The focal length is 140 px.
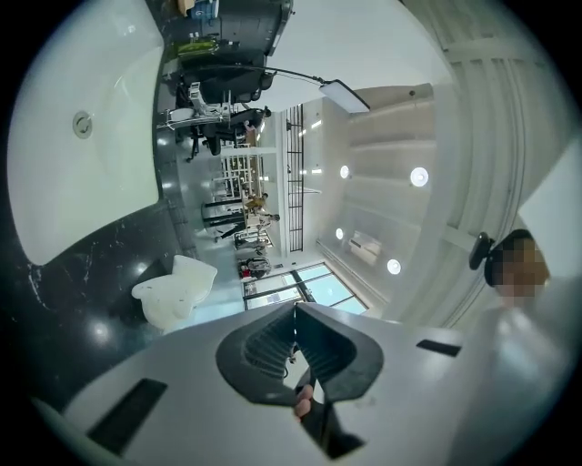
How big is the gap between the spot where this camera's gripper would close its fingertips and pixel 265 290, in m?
6.502

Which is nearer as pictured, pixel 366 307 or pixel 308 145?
pixel 366 307

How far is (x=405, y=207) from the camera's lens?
4.327 m

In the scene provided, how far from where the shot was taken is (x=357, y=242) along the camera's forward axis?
542.3 cm

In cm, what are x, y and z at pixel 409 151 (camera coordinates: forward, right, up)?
(371.0, 429.7, 304.5)

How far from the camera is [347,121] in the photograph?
18.445 feet

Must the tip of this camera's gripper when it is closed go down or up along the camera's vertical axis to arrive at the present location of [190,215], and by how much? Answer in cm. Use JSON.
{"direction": "up", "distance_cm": 32.0}

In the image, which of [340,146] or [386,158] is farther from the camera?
[340,146]

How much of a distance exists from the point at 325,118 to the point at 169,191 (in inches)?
311.16

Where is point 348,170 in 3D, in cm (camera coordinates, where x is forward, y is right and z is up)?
(543.1, 240.6, 274.9)

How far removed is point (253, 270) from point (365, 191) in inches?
259.78

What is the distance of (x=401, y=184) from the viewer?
4.321 m

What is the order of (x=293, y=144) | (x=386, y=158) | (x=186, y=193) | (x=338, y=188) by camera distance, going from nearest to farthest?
1. (x=186, y=193)
2. (x=386, y=158)
3. (x=293, y=144)
4. (x=338, y=188)

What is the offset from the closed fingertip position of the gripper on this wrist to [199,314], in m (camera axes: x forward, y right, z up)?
(1.326, -1.233, -1.003)

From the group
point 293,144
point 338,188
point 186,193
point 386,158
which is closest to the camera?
point 186,193

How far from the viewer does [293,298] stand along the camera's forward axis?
5.643m

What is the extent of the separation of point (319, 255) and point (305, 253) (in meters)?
0.838

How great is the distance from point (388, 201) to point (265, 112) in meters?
5.505

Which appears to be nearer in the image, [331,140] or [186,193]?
[186,193]

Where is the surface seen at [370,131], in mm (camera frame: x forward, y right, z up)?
(4902, 3507, 4657)

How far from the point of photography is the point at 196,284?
0.234m

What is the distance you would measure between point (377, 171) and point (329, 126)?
327.7cm

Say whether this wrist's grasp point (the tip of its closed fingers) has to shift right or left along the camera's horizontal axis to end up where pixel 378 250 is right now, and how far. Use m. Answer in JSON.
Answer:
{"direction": "right", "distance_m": 3.570}

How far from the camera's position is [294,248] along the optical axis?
7794 millimetres

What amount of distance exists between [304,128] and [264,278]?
7928mm

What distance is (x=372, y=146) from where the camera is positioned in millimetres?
5113

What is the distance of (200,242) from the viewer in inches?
78.38
